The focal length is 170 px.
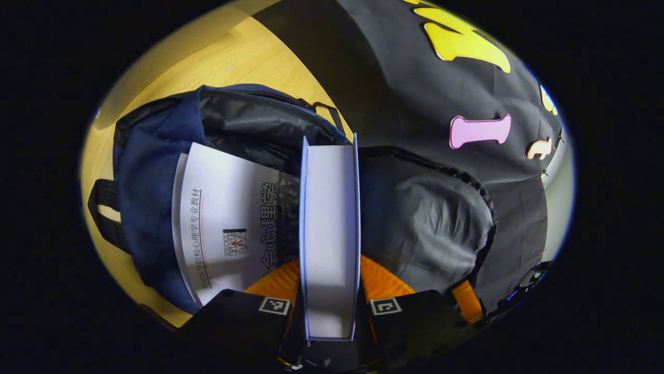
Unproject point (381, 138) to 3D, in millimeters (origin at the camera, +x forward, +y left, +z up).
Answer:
(536, -174, 200)

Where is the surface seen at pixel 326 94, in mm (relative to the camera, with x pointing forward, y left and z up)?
(399, 15, 308)

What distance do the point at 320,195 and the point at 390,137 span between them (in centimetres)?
49.5

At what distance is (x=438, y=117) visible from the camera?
367 mm

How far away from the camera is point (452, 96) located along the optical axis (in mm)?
283

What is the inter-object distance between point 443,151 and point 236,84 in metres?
0.647

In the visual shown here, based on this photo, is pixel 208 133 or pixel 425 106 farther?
pixel 425 106

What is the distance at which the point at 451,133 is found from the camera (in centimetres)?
40.0

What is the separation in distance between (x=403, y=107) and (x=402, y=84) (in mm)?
87

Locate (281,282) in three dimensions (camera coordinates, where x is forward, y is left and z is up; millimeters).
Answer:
(92, 34, -72)

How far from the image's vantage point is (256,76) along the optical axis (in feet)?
0.601

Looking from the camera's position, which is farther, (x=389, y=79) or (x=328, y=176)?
(x=389, y=79)

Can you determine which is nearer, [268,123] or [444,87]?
[268,123]

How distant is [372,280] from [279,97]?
0.270 m

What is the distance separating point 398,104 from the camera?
14.65 inches

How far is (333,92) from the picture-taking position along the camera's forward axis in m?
0.390

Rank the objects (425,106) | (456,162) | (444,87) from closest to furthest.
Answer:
(444,87) → (425,106) → (456,162)

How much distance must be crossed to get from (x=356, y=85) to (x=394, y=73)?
0.358 ft

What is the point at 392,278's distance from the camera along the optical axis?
96mm

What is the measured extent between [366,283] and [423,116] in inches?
19.38

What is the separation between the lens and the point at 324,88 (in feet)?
1.247

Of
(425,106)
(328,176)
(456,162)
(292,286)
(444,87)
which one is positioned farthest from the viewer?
(456,162)

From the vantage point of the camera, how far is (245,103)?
0.113 m
